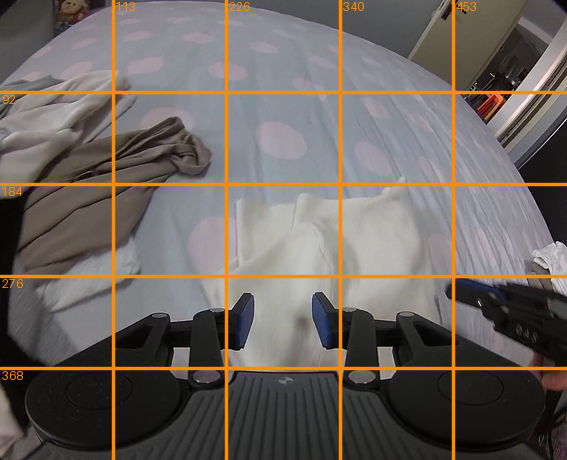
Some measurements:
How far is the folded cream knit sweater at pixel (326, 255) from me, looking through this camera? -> 21.5cm.
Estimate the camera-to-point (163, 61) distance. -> 35.7cm.
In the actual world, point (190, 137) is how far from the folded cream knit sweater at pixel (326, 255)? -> 19.2cm.
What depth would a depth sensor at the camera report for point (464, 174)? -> 47.5cm.
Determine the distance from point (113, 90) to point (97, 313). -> 26.8cm.
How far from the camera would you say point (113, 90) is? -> 24.5cm.
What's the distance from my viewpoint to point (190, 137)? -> 26.3cm.
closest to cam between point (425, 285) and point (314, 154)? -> Point (425, 285).
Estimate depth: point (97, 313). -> 17.0cm.
